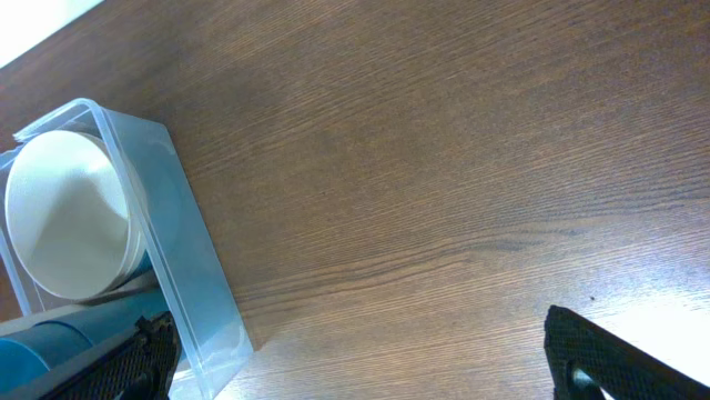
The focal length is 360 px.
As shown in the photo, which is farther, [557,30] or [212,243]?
[212,243]

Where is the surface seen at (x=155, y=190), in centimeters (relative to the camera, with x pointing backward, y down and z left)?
(-35.7, -0.8, 19.5)

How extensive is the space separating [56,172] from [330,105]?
30.1 cm

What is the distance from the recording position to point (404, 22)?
0.341 m

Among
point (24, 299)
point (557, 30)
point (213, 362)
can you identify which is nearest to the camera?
point (557, 30)

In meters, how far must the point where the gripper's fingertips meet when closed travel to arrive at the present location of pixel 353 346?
0.308

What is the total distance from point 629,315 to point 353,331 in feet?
0.822

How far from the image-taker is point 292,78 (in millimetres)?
376

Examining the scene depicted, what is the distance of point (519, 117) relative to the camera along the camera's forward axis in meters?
0.319

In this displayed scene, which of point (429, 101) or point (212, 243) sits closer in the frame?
point (429, 101)

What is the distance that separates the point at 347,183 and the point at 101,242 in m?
0.307

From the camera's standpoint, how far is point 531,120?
317mm

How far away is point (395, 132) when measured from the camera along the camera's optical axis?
1.150 ft

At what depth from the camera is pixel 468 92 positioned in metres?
0.329

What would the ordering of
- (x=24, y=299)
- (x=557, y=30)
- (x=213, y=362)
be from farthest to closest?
1. (x=24, y=299)
2. (x=213, y=362)
3. (x=557, y=30)

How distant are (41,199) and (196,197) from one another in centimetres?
16.1

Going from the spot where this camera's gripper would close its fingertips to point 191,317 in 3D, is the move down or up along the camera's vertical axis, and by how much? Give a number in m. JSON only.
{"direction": "down", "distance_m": 0.076}

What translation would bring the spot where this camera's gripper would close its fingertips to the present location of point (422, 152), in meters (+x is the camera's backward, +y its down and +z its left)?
(-0.250, -0.079, -0.067)

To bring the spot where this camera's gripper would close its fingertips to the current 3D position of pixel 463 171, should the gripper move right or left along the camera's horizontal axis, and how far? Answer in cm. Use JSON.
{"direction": "right", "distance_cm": 10.4}

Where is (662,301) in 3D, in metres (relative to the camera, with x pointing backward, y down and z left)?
(-0.299, 0.086, -0.261)

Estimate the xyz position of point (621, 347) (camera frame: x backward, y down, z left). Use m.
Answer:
(-0.066, 0.028, -0.050)

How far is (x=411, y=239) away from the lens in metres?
0.354

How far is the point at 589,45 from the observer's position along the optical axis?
0.987 feet

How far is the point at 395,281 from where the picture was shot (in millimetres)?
361

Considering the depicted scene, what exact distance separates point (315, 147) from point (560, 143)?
0.749ft

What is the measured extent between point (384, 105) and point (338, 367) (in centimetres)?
27.8

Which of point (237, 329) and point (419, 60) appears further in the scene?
point (237, 329)
